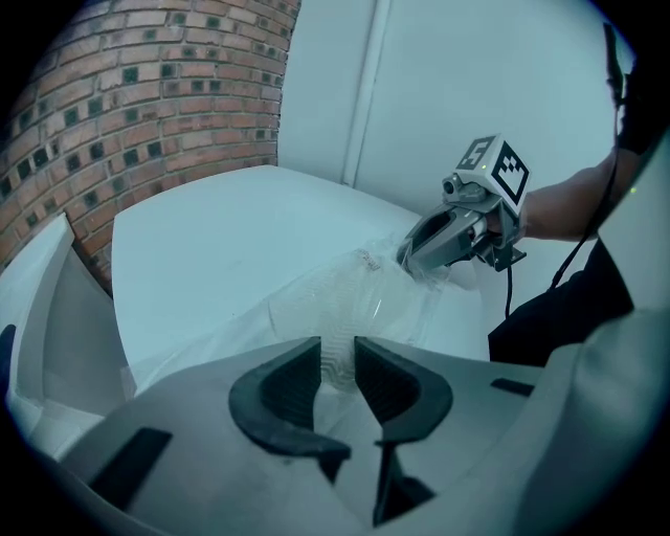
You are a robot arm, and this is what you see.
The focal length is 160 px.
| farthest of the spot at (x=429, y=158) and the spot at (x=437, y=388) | The spot at (x=429, y=158) |
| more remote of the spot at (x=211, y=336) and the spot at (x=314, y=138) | The spot at (x=314, y=138) |
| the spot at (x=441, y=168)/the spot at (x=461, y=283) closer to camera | The spot at (x=461, y=283) |
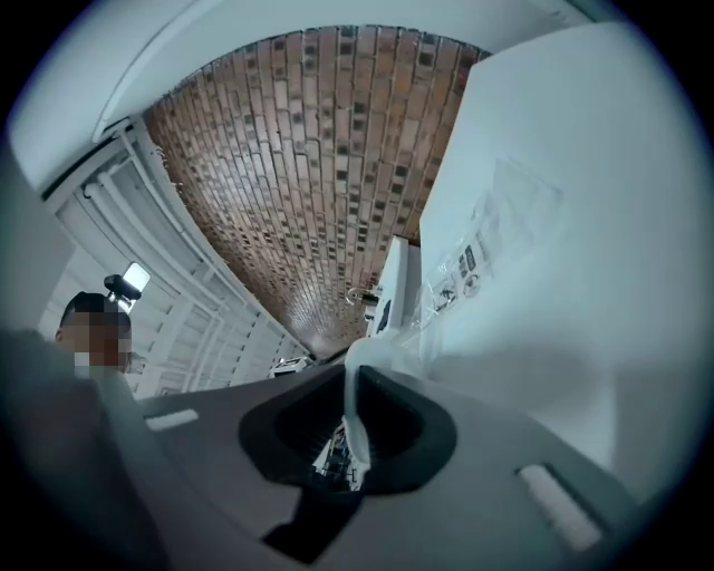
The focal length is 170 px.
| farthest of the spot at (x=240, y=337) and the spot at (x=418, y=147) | The spot at (x=240, y=337) |
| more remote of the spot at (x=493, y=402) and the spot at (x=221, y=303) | The spot at (x=221, y=303) |
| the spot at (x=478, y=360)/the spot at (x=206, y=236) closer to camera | The spot at (x=478, y=360) |
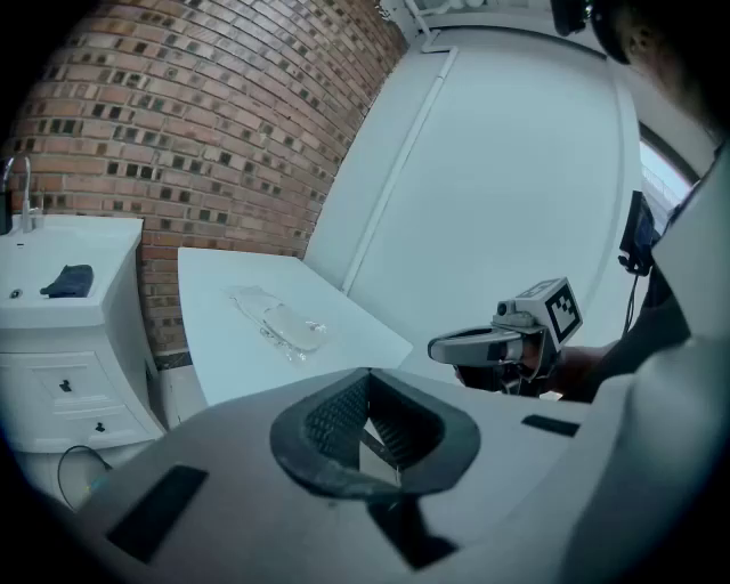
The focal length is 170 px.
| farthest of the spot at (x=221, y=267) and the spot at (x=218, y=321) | The spot at (x=221, y=267) |
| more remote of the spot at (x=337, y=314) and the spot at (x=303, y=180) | The spot at (x=303, y=180) |
